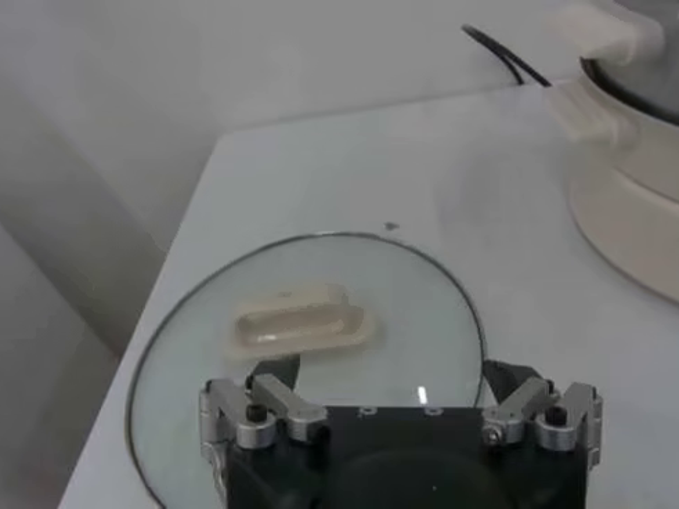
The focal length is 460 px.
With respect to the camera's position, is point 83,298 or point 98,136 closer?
point 98,136

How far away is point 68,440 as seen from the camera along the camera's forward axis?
698 millimetres

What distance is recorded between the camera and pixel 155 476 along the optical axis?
1.030 ft

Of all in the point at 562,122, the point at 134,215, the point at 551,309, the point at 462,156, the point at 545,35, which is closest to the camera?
the point at 562,122

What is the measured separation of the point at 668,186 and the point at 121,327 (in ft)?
3.189

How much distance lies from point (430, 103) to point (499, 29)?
132 mm

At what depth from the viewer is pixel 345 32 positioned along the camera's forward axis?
0.606 metres

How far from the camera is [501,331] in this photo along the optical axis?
0.357m

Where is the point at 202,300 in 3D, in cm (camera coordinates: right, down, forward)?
(-12.8, 4.4, 43.6)

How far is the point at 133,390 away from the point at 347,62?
0.489m

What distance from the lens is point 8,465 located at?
1.995 feet

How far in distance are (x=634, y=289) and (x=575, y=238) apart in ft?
0.238

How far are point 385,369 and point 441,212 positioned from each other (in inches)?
7.88

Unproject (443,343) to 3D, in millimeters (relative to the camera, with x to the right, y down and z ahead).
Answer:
(82, 70, 354)

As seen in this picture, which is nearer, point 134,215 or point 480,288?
point 480,288

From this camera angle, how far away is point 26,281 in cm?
66.4

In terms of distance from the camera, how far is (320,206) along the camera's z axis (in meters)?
0.522

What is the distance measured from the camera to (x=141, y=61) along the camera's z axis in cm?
62.3

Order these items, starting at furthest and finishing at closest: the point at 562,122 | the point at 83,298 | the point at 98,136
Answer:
the point at 83,298, the point at 98,136, the point at 562,122

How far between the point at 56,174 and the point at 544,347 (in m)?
0.734

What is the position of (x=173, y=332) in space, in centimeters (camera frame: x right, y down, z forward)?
(-14.6, 6.9, 41.3)

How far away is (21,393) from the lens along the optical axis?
2.070 ft

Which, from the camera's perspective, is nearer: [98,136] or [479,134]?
[479,134]
